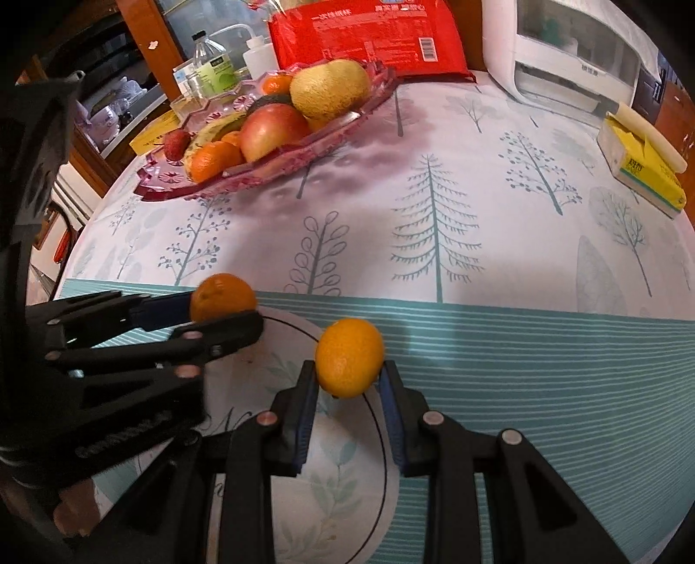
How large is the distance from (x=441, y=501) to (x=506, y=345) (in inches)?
4.41

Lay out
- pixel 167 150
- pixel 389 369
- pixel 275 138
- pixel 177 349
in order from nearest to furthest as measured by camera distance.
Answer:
pixel 177 349 → pixel 389 369 → pixel 275 138 → pixel 167 150

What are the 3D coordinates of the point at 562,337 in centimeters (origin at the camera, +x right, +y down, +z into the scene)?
(13.2, 2.4, 12.3)

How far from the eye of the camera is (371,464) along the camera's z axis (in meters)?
0.118

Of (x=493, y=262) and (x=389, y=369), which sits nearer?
(x=389, y=369)

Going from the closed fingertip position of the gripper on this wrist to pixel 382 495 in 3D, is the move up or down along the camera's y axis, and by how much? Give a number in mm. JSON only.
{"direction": "down", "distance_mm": 65}

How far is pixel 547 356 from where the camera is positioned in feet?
0.398

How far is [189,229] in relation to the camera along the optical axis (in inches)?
8.83

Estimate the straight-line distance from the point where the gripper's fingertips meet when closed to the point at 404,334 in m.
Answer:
0.038

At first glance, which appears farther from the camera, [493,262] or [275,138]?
[275,138]

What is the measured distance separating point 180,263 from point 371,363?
19.9cm

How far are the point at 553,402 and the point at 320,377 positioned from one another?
0.132 metres

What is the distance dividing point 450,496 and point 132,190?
55.2 centimetres

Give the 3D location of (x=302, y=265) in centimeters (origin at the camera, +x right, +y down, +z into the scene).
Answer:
(-3.1, -2.2, 17.8)

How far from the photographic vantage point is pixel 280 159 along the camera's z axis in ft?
0.453

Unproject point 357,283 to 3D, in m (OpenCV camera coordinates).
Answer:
(0.006, -0.010, 0.164)

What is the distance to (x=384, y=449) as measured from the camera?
120mm

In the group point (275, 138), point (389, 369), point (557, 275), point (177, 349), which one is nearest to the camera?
point (177, 349)

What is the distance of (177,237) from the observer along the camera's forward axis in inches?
8.81

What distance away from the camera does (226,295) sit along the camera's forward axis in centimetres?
12.7

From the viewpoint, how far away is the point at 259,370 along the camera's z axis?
15.1 centimetres

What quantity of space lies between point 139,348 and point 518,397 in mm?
177

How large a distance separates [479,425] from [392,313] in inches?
3.19

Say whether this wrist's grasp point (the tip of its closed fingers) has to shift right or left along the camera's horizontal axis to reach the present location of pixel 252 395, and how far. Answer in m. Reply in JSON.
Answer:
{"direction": "left", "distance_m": 0.059}

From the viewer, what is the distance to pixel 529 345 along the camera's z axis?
12.7 cm

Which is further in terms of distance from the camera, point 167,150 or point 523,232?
point 167,150

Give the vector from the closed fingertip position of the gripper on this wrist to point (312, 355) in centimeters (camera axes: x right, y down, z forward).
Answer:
(-2.2, -0.4, 2.0)
